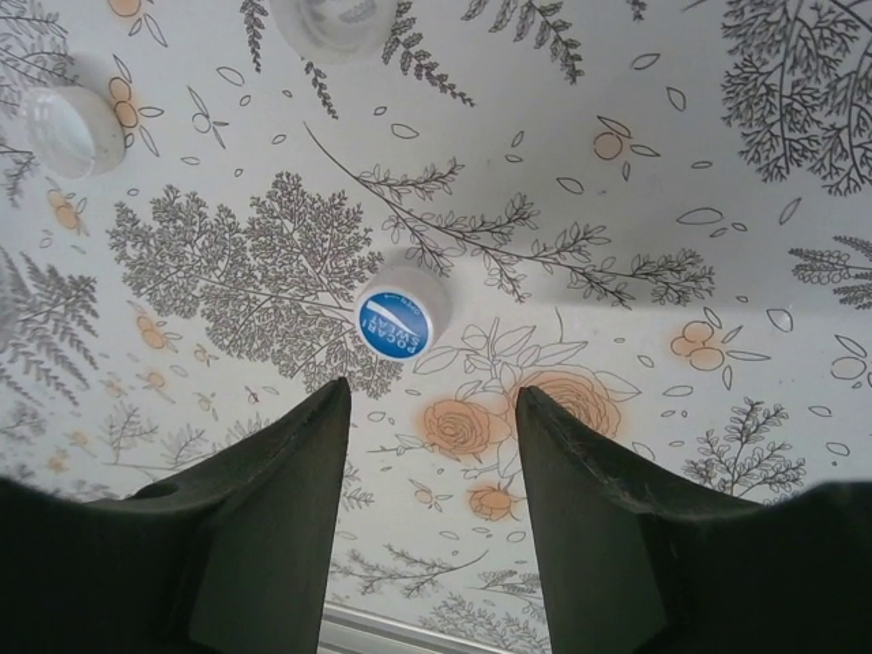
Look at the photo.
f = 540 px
**Question:** If this image were mirrored left-to-right, would the blue-topped cap at (395, 314) then be to the left or right of the white cap at (74, 130)? Format: JSON
**Answer:** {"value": "left"}

**Question:** Going left to right through the image, is the white cap at (74, 130) the first of the white cap at (74, 130) and the blue-topped cap at (395, 314) you would count? Format: JSON
**Answer:** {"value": "yes"}

